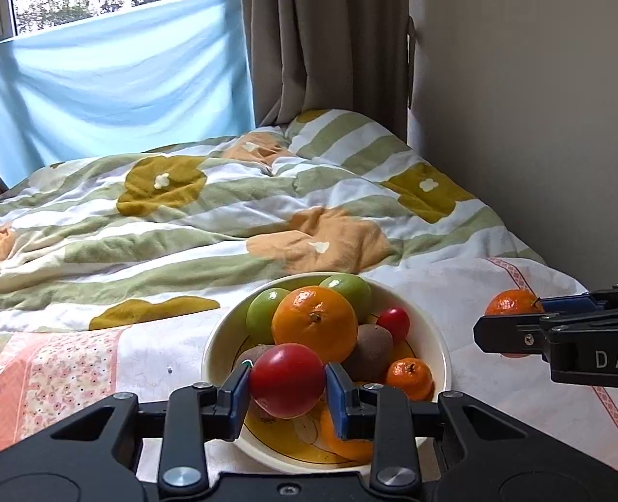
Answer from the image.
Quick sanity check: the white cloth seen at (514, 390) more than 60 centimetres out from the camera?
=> no
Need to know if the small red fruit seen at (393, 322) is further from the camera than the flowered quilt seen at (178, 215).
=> no
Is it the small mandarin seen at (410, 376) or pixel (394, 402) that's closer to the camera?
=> It's pixel (394, 402).
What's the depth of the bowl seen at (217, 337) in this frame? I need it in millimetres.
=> Maybe 294 millimetres.
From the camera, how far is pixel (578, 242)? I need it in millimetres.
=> 755 millimetres or so.
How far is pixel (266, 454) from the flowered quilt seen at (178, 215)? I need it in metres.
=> Looks like 0.696 metres.
